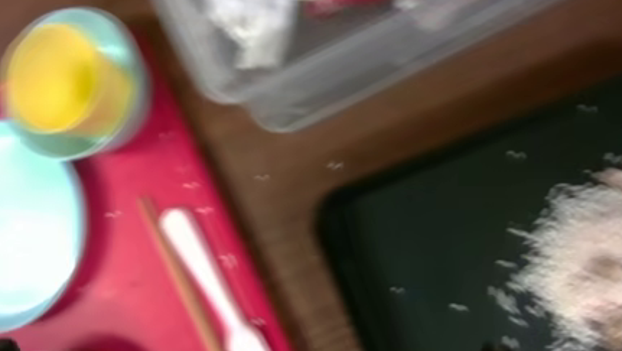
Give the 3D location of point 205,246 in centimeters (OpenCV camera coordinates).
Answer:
(-8.3, 5.6, 36.1)

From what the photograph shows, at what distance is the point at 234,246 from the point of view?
35.5cm

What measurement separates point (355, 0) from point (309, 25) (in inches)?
1.71

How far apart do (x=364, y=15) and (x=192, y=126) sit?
0.516ft

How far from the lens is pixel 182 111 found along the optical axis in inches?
14.83

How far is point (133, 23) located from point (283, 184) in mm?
192

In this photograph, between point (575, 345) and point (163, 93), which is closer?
point (575, 345)

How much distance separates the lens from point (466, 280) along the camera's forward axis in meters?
0.337

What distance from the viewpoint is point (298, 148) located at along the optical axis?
1.187ft

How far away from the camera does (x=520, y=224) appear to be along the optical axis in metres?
0.336

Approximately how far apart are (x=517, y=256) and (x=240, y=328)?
201mm

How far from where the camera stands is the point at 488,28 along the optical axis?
349 mm

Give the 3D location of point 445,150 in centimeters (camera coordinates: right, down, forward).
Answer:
(9.3, -1.7, 34.7)

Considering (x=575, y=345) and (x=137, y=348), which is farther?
(x=137, y=348)

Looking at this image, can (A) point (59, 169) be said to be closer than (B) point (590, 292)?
No

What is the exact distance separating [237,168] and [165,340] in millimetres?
150

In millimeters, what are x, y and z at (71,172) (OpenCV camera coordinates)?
(-205, -3, 378)

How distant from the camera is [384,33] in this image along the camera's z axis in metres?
0.268

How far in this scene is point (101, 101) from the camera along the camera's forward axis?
0.999 ft

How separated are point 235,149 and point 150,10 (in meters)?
0.144

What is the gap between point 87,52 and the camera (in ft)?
1.057
